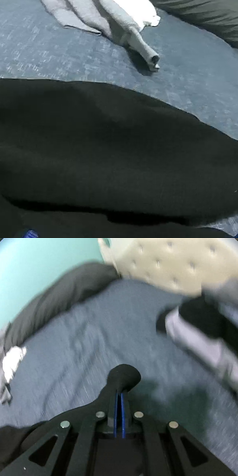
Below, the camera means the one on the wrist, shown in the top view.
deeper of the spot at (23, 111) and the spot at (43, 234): spot at (23, 111)
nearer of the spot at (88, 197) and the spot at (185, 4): spot at (88, 197)
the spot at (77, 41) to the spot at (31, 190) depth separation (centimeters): 24
